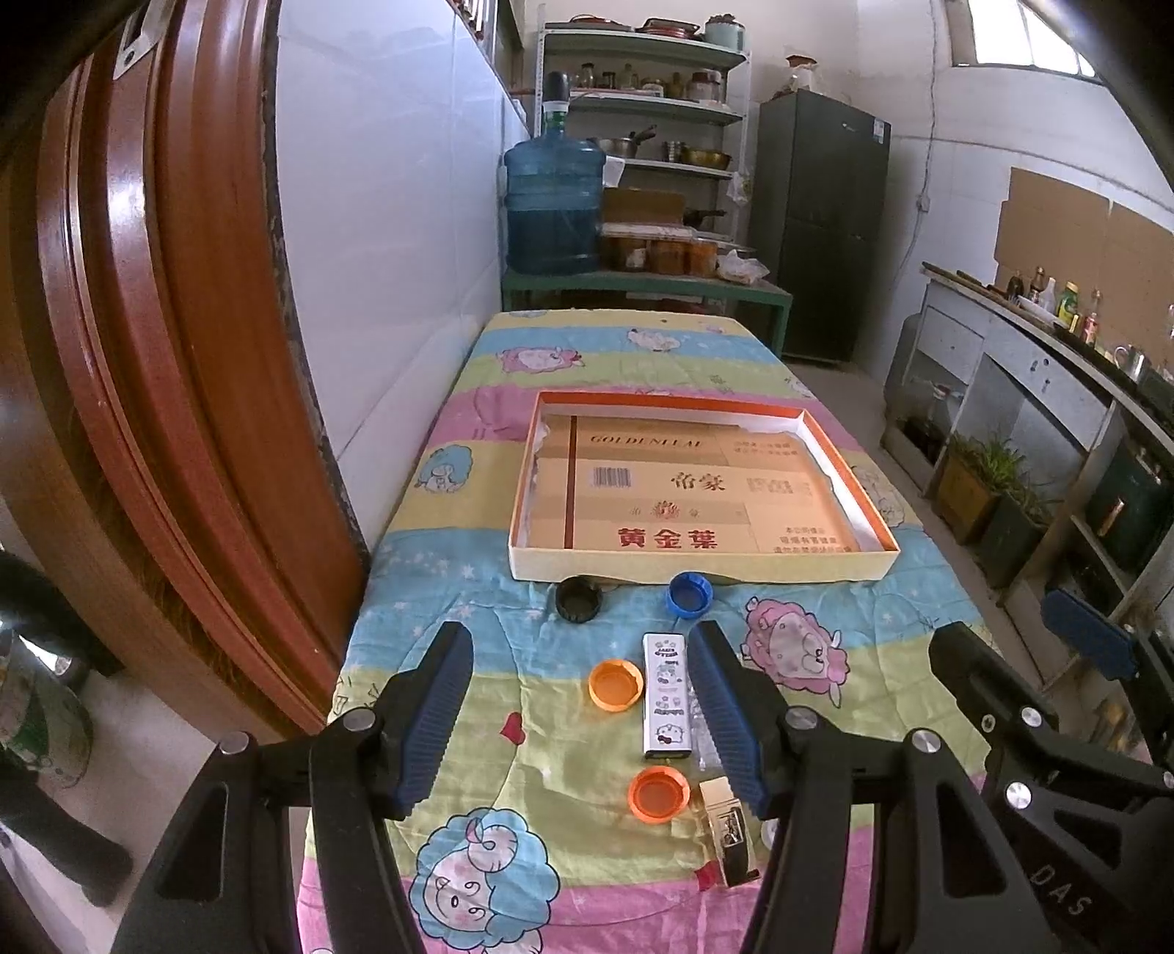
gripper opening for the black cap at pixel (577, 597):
0.03 m.
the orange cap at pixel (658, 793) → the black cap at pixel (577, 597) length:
0.14 m.
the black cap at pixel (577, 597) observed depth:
0.29 m.
